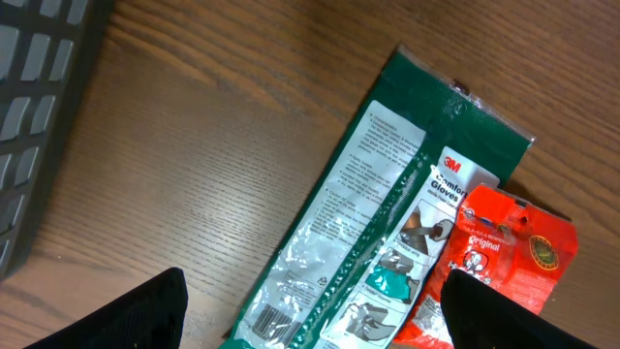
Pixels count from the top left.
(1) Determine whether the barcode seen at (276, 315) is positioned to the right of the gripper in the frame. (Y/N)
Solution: N
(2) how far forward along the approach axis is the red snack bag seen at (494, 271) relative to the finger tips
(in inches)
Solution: 4.7 inches
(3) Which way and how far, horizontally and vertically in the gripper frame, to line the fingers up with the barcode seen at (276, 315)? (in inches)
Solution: left by 1.2 inches and down by 6.4 inches
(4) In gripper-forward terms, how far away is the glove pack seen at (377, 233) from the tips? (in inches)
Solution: 5.6 inches
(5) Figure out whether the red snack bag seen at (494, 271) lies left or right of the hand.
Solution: right
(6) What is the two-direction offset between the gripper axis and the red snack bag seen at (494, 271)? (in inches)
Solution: right by 5.7 inches and down by 4.2 inches
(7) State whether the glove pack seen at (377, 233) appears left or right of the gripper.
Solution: right
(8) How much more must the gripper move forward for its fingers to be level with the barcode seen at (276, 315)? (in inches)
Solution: 4.9 inches
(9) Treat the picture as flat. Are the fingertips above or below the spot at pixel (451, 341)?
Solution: above
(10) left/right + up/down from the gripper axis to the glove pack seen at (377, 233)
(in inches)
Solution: right by 2.1 inches and down by 3.4 inches
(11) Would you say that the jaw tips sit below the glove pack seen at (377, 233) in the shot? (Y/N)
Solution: Y
